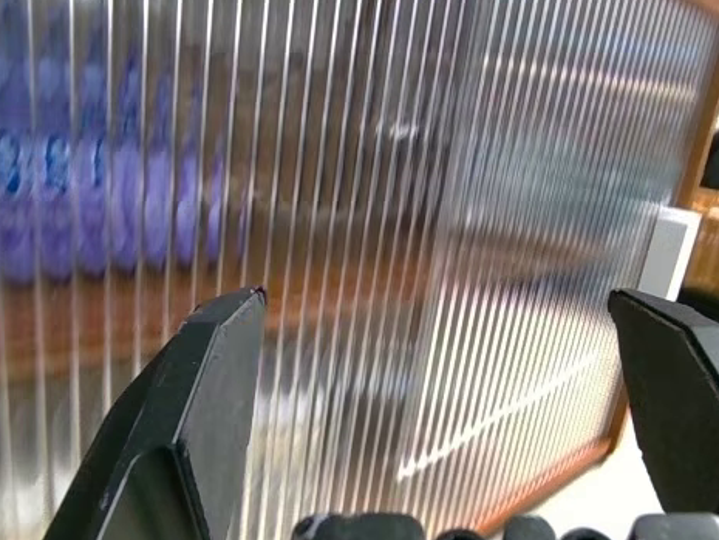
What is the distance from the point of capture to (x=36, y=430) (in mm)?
185

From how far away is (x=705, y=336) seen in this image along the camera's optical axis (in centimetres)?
8.3

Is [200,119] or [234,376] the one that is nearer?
[234,376]

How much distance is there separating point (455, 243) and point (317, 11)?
0.12 m

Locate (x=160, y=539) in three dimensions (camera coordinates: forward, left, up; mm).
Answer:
(74, 24, -32)

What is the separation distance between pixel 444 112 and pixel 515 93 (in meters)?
0.05

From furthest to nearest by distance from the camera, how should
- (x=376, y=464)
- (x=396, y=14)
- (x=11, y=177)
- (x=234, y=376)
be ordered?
(x=376, y=464)
(x=396, y=14)
(x=11, y=177)
(x=234, y=376)

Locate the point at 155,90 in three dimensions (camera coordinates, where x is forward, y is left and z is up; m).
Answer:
(0.179, 0.058, 0.051)

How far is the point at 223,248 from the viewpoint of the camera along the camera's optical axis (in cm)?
20.8

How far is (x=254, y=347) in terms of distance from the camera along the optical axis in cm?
10.8

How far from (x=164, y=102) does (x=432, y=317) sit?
160mm

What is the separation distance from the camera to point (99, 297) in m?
0.19

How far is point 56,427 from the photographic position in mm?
189

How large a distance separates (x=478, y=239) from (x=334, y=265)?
88 mm

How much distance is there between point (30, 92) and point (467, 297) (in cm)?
20.9

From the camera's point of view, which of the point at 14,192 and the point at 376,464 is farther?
the point at 376,464

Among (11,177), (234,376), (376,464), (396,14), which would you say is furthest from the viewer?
(376,464)

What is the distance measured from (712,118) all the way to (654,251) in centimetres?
9.5

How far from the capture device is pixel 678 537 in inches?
2.20

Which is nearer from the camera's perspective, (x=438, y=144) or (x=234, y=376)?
(x=234, y=376)

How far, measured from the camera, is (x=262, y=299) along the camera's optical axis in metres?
0.11

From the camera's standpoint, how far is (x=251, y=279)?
8.61 inches

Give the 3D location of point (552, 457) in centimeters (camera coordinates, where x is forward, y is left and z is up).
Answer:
(41.6, -13.4, -13.0)
